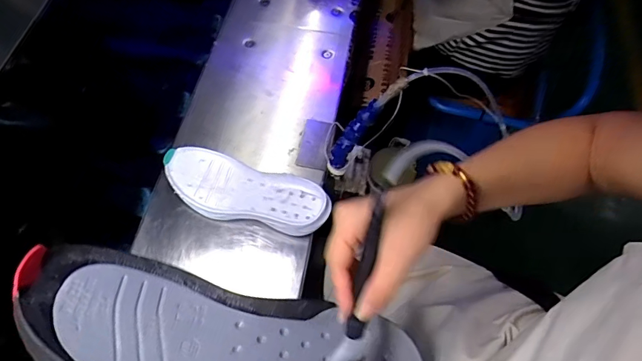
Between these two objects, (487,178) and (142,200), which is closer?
(487,178)

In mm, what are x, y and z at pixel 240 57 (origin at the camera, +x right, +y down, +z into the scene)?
(-138, -209, 736)

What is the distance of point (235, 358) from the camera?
34.6 cm

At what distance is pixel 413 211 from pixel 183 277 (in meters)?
0.210

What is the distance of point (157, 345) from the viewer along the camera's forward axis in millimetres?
331

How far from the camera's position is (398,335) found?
407 millimetres

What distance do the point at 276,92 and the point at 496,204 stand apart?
44.0 centimetres

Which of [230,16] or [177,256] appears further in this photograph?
[230,16]

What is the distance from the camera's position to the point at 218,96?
69.0 centimetres

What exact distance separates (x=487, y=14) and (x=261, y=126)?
41.3 cm

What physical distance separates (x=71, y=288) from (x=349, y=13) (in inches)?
25.20

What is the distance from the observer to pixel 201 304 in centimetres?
37.2

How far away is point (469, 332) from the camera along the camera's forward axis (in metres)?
0.411

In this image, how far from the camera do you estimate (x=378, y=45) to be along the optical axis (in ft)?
2.925

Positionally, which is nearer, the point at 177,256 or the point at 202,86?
the point at 177,256

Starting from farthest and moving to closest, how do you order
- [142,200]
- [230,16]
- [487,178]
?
[230,16] > [142,200] > [487,178]

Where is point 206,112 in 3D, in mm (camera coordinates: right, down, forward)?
(-178, -106, 672)

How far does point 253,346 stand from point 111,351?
0.352ft

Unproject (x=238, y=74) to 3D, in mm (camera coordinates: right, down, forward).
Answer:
(-137, -176, 722)

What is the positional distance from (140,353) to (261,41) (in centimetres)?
56.3

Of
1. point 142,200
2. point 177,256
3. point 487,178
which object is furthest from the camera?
point 142,200

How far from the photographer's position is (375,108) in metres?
0.546

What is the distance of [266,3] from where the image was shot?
78.4 cm
